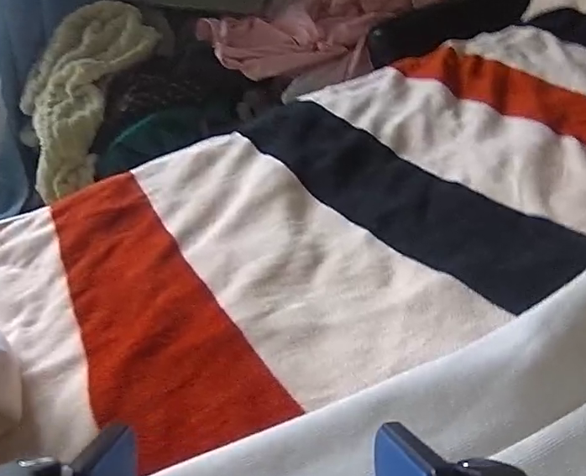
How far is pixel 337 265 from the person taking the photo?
410 mm

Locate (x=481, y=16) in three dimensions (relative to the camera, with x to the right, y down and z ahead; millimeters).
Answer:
(405, -479, 1248)

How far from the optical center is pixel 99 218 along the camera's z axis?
586 mm

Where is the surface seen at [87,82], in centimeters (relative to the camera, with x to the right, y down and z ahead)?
(-46.4, -36.3, 135.8)

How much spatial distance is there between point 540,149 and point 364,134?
0.173 m

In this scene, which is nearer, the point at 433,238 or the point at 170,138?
the point at 433,238

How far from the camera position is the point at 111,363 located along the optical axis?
366 millimetres

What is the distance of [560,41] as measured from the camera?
68.6 centimetres

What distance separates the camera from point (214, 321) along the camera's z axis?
1.242ft

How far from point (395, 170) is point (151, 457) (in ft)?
1.094

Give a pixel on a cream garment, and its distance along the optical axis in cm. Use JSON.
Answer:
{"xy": [579, 372], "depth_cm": 23.5}

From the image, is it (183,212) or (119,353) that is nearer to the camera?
(119,353)

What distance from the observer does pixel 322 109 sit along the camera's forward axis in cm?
66.3

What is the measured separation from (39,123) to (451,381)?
4.287 ft

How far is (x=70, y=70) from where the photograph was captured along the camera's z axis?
1368 millimetres

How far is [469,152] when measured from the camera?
0.517m

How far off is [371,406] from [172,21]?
146.2 centimetres

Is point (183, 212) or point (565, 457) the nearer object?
point (565, 457)
